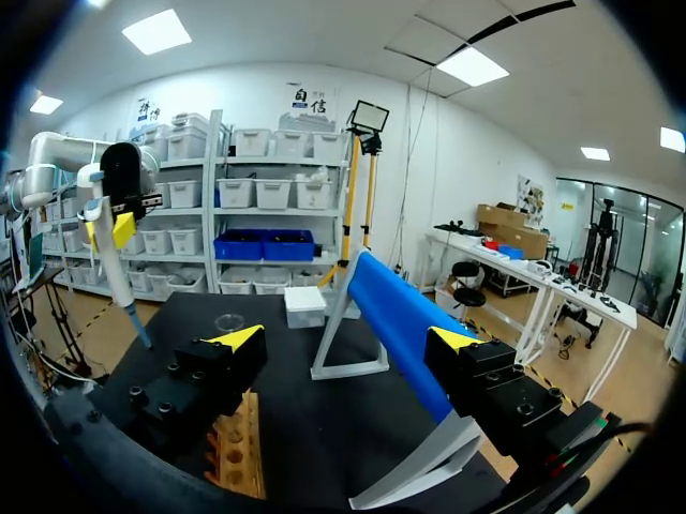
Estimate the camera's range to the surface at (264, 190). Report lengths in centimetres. The camera is 158.7 centimetres from the surface at (264, 190).
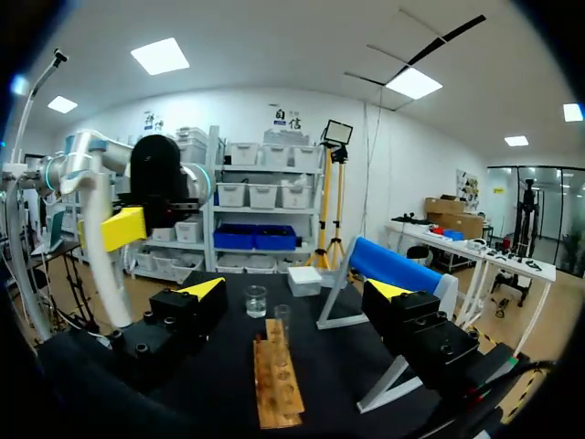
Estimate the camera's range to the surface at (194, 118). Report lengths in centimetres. The camera is 214.3 centimetres from the surface at (194, 118).
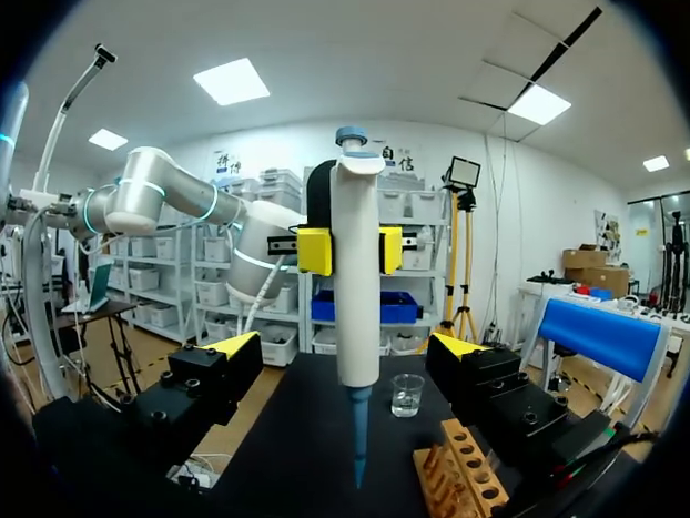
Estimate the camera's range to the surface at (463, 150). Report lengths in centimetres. The camera is 228.7 centimetres from the surface at (463, 150).
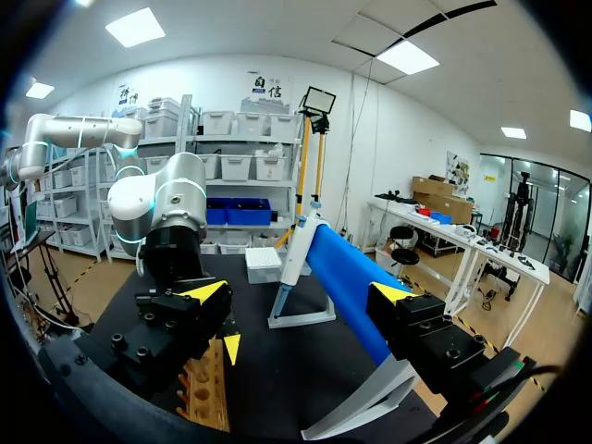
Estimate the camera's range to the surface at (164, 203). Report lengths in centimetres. The camera is 24.2 centimetres from the surface at (164, 203).
